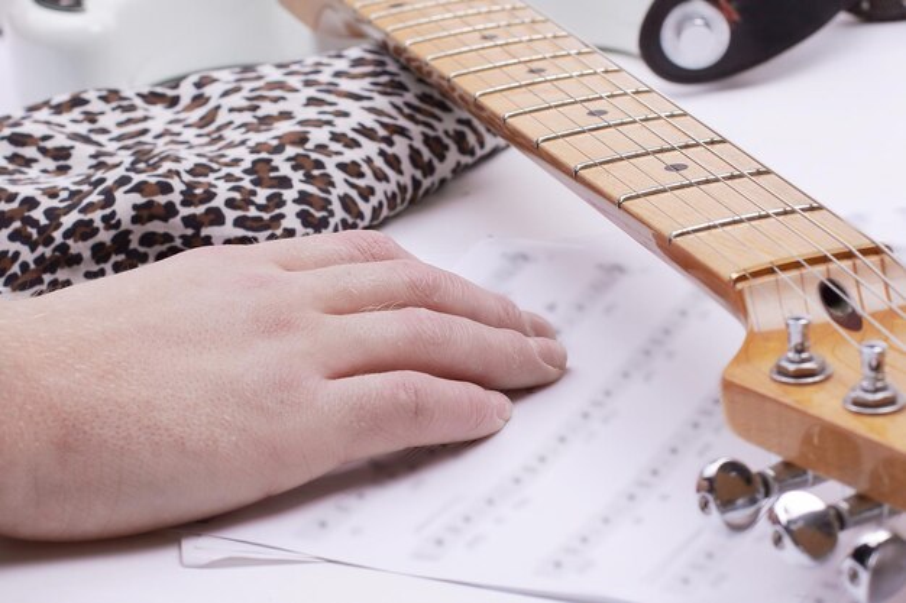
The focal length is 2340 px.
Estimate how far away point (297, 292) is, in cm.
74.3
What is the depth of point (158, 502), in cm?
69.3
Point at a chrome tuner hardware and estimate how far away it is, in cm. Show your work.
Position in the image: (818, 522)
Edge pixels: (772, 534), (892, 509)
Span in pixels = sqrt((892 - 772)**2 + (534 - 509)**2) = 123 px
Actual span ~ 3.2 cm
Distance = focal length * actual span / span in pixels = 2340 * 3.2 / 123 = 60.9 cm
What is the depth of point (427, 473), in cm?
74.0
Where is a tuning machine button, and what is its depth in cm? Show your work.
Position in the image: (746, 489)
Edge pixels: (698, 498), (818, 476)
Span in pixels = sqrt((818 - 698)**2 + (498 - 476)**2) = 122 px
Actual span ~ 3.2 cm
Distance = focal length * actual span / span in pixels = 2340 * 3.2 / 122 = 61.4 cm
